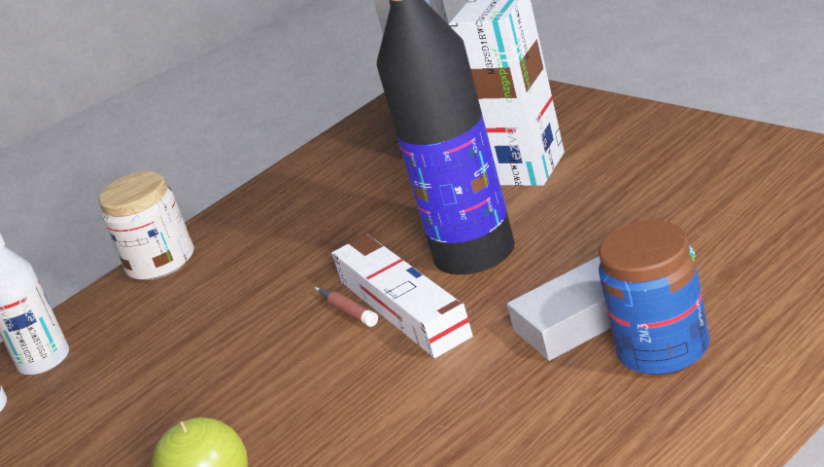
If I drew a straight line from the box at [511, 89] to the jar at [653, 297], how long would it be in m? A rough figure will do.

0.4 m.

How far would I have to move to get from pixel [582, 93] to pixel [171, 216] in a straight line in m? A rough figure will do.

0.5 m.

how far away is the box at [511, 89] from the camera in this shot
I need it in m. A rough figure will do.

1.5 m.

